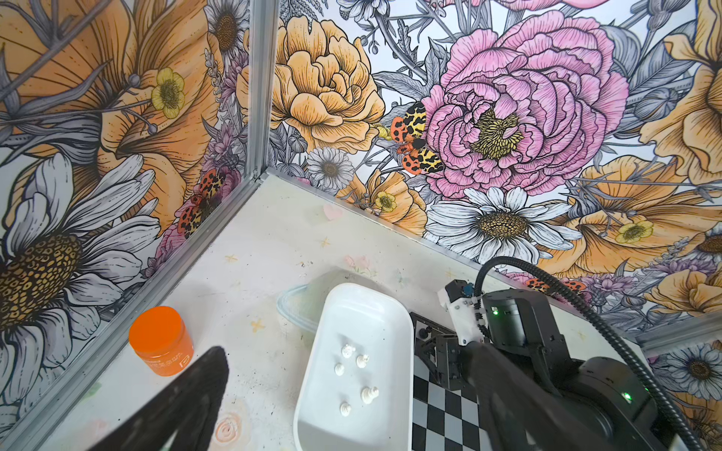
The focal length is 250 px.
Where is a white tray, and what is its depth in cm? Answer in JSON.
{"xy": [364, 318], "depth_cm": 50.1}
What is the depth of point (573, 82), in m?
0.428
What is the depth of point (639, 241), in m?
0.564
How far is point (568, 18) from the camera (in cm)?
38.3
